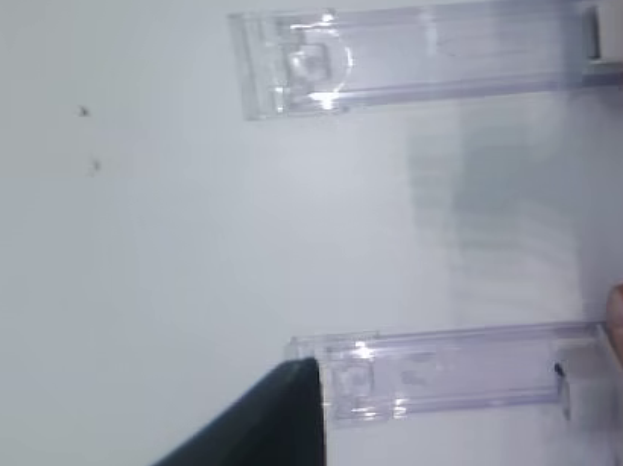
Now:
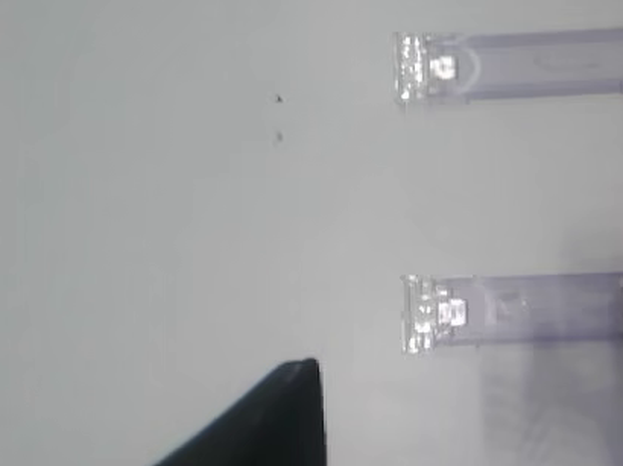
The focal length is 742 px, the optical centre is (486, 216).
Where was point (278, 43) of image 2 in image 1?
[68, 35]
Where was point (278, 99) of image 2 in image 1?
[83, 112]
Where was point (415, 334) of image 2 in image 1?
hidden
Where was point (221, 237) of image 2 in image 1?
[48, 305]
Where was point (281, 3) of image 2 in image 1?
out of view
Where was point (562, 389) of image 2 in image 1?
[490, 456]
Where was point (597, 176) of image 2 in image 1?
[525, 206]
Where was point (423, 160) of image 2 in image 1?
[296, 194]
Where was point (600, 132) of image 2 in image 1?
[528, 147]
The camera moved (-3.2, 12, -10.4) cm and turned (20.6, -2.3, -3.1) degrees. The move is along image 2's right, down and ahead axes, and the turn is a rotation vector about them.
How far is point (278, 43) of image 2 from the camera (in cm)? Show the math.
In image 1: (68, 35)
Lens distortion: small
Corrected for the turn = (68, 35) rotated by (-20.6, 2.3, 3.1) degrees = (120, 286)
Parallax in y = 286 - 43 = 243 px
Pixels from centre = 286 - 216 = 70 px
Depth = (focal length * move down - pixels from centre * move ahead) / parallax = (742 * 12 - 70 * (-10.4)) / 243 = (8904 - (-728)) / 243 = 9632 / 243 = 39.6 cm
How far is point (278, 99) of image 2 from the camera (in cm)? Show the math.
In image 1: (83, 112)
Lens distortion: small
Corrected for the turn = (83, 112) rotated by (-20.6, 2.3, 3.1) degrees = (116, 360)
Parallax in y = 360 - 99 = 261 px
Pixels from centre = 360 - 216 = 144 px
Depth = (focal length * move down - pixels from centre * move ahead) / parallax = (742 * 12 - 144 * (-10.4)) / 261 = (8904 - (-1497.6)) / 261 = 10401.6 / 261 = 39.9 cm
